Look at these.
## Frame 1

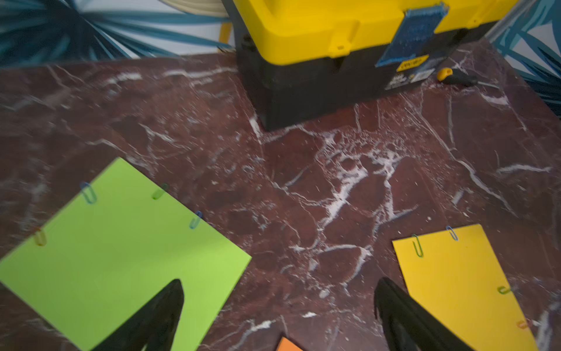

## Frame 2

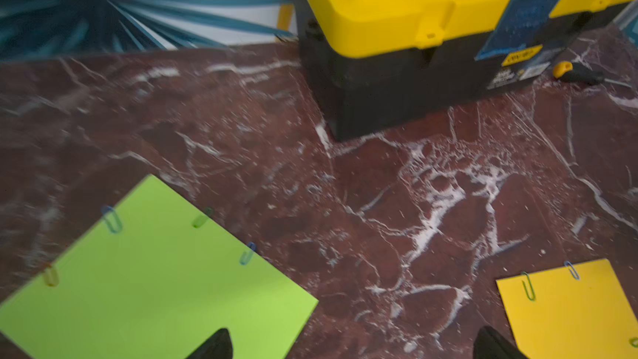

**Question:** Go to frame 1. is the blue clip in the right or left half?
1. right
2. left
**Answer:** 2

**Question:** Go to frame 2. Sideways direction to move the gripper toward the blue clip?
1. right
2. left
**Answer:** 2

